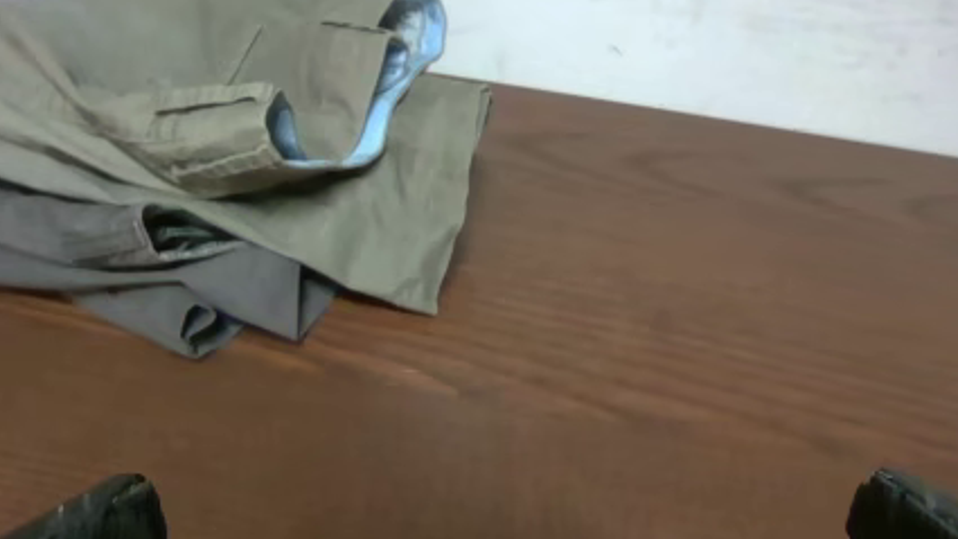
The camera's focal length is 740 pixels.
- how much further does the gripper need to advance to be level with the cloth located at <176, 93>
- I'd say 24.2 cm.
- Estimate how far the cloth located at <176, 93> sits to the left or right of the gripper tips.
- It's 14.4 cm to the left.
